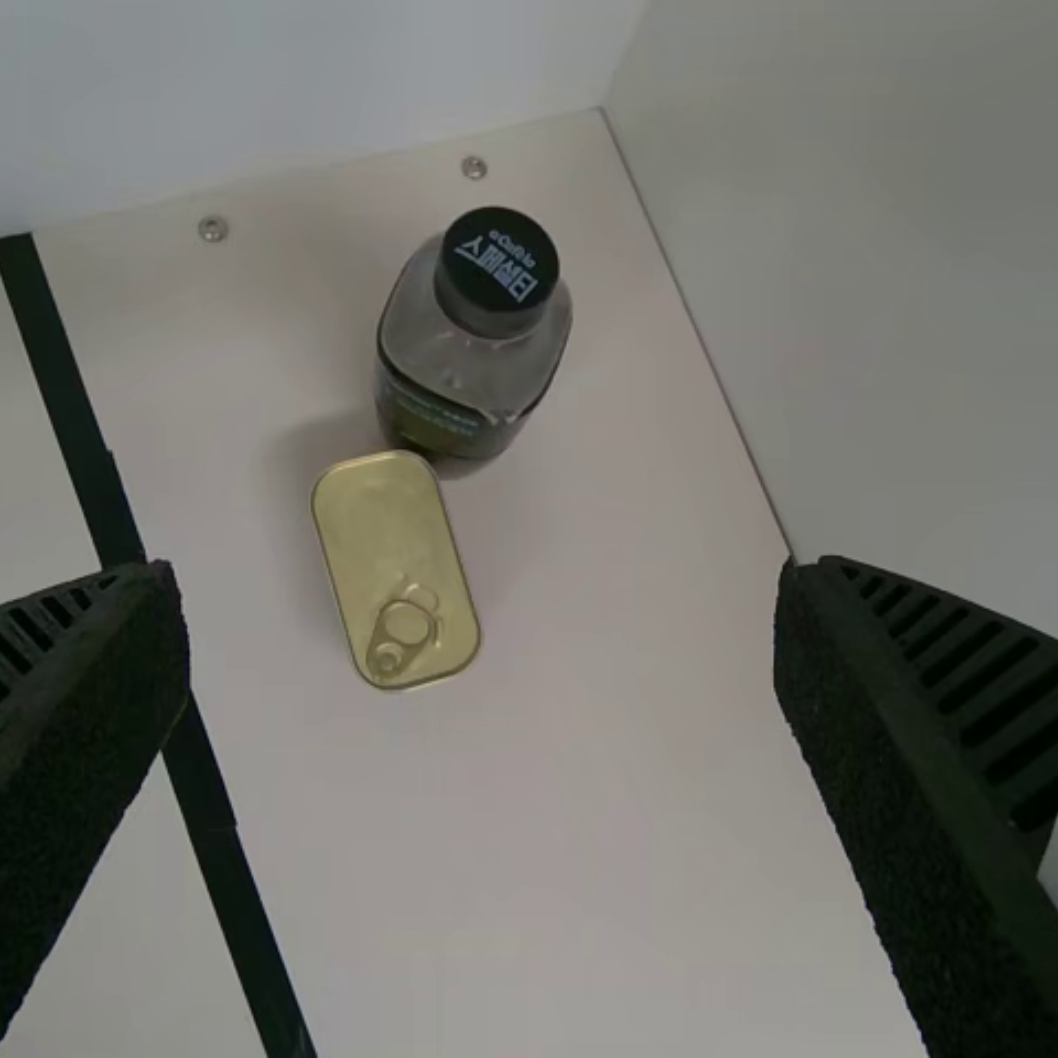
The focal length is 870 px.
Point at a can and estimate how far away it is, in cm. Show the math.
Location: (378, 505)
Edges: (363, 459), (427, 681)
Span in the image = √((427 - 363)² + (681 - 459)²) = 231 px
True span ≈ 9.8 cm
Distance = focal length · true span / span in the image = 870 · 9.8 / 231 = 36.9 cm
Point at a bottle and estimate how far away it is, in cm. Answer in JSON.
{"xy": [477, 320], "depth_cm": 27.9}
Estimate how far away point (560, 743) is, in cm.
41.3
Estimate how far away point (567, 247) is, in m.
0.469
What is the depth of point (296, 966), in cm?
36.7
